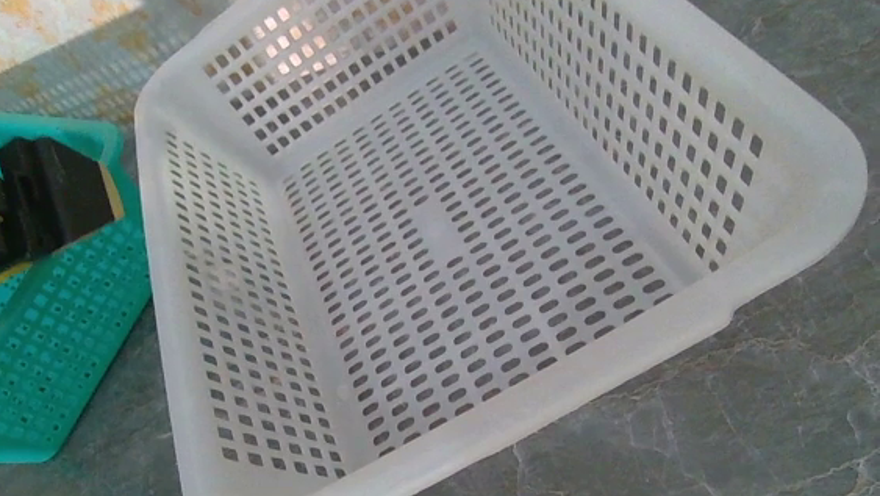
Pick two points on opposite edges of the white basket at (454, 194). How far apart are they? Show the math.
Real size ≈ 26.6 cm
Edge pixels: (159, 335), (721, 29)
Size in pixels = sqrt((721 - 159)^2 + (335 - 29)^2) = 640 px
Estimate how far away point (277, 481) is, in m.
0.270
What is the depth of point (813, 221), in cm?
18.3
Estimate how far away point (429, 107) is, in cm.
42.1
